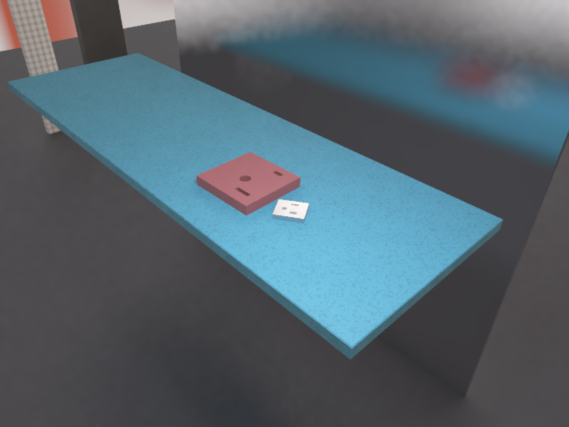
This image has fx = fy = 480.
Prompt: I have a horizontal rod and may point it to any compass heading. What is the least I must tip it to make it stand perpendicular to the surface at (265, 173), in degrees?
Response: 90 degrees

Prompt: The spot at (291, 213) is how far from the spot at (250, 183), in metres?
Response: 0.128 metres

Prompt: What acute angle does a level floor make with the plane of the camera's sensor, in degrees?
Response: 55 degrees

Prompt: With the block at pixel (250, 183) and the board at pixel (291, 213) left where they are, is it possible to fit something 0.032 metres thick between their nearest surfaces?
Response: no

